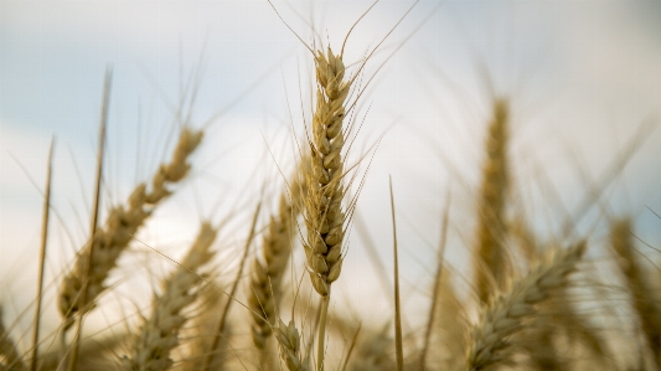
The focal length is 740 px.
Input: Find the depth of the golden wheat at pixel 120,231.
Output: 284 millimeters
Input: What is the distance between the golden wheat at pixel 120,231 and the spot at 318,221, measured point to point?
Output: 108 millimeters
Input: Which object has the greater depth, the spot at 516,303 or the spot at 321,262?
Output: The spot at 516,303
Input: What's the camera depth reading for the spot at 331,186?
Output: 208 millimeters
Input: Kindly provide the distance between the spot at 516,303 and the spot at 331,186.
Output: 89 millimeters
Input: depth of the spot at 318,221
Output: 208 millimeters
